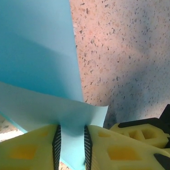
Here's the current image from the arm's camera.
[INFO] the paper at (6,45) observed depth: 0.084 m
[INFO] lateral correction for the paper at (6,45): left: 0.032 m
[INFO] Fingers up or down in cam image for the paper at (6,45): up
